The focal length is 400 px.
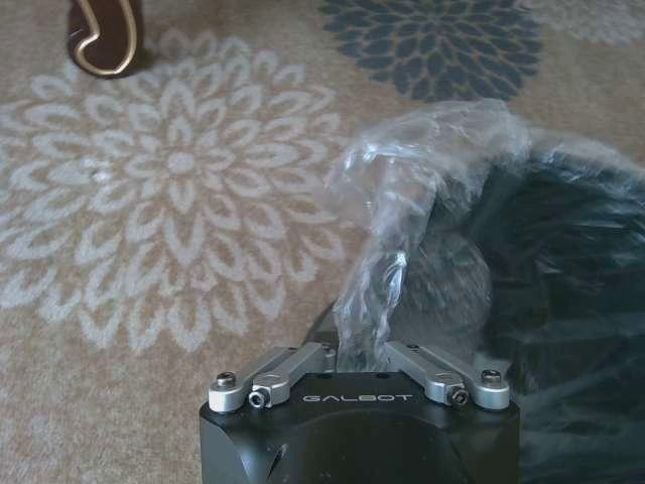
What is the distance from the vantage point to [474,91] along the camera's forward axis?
600 mm

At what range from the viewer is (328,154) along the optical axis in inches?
20.25

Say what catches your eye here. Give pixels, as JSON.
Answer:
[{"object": "translucent bin liner", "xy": [424, 191]}]

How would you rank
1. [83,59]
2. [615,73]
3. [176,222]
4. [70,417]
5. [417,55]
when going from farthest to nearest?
[615,73]
[417,55]
[83,59]
[176,222]
[70,417]

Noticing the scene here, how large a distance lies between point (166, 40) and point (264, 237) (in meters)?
0.332

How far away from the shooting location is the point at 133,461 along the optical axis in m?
0.350

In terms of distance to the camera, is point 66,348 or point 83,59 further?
point 83,59

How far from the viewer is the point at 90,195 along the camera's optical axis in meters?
0.445

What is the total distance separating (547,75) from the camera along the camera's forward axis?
0.639 metres

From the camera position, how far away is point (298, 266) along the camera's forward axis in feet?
1.466

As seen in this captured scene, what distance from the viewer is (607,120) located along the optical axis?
0.615m

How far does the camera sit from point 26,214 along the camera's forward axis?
425mm

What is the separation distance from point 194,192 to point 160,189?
3.8cm

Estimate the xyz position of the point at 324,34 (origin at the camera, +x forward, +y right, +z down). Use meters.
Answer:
(0.602, -0.001, -0.324)

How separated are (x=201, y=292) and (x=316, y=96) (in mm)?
313

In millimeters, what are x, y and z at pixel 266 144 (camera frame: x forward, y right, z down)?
(507, -74, -131)

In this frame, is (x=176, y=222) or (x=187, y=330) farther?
(x=176, y=222)

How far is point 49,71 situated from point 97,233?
0.247 meters
